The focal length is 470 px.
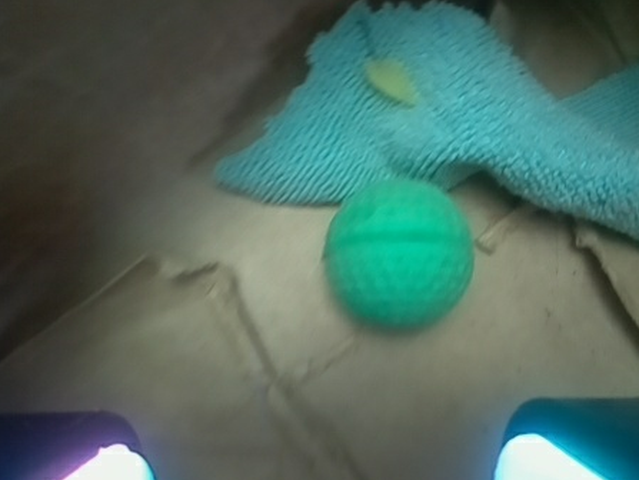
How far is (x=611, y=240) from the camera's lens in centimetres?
14.9

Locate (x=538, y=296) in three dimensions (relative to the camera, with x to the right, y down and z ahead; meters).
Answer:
(0.069, 0.017, 0.147)

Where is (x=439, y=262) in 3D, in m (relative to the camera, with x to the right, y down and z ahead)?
(0.030, 0.006, 0.120)

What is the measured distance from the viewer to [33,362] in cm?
13.9

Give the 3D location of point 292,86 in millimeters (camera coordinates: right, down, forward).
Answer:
(-8, -45, 140)

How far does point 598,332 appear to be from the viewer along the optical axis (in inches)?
5.70

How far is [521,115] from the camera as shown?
0.420 feet

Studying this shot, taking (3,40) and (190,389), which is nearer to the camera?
(3,40)

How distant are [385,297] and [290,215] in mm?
44

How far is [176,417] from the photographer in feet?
0.44

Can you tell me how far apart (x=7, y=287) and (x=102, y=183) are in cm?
4.1

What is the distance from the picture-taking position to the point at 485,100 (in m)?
0.13

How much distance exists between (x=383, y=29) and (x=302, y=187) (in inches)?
1.92

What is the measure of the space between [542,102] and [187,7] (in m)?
0.10

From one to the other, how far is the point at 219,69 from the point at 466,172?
0.255 ft

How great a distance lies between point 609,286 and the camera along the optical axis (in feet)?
0.49

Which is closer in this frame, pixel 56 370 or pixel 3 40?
pixel 3 40

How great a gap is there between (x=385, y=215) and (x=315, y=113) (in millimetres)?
38

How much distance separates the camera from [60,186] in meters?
0.12

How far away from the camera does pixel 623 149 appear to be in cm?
13.0
